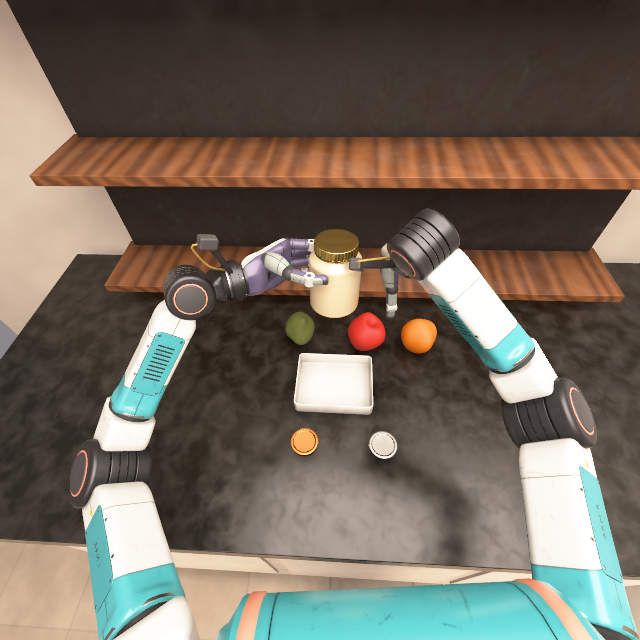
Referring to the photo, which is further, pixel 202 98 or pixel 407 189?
pixel 407 189

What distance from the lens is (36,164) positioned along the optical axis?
3.453 ft

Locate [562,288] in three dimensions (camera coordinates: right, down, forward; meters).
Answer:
(0.654, -0.085, 0.974)

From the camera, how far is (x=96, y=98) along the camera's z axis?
81.3cm

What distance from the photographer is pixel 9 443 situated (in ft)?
2.673

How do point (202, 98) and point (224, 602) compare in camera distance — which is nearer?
point (202, 98)

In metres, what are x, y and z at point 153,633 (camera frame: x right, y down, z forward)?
(-0.172, 0.325, 0.374)

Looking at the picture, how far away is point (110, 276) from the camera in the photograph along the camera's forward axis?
104.8cm

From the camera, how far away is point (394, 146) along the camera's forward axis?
813mm

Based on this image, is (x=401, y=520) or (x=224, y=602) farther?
(x=224, y=602)

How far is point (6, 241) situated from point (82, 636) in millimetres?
1461

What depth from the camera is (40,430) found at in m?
0.832

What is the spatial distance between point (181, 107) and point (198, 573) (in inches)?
63.86

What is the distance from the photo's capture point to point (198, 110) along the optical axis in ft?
2.694

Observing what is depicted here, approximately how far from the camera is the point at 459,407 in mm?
844

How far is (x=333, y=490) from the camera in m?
0.735

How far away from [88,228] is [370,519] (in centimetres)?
123.9

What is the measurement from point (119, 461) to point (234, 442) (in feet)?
0.923

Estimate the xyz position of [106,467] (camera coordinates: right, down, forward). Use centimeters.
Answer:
(-31.7, 21.9, 53.7)

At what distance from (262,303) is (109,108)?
1.926ft

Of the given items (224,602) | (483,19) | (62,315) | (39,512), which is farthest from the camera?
(224,602)

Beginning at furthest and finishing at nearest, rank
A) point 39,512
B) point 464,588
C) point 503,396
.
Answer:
point 39,512, point 503,396, point 464,588

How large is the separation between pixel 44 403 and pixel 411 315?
3.161 ft
